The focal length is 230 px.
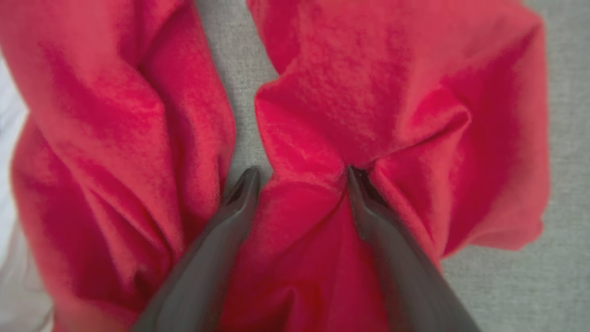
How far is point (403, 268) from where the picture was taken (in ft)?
0.202
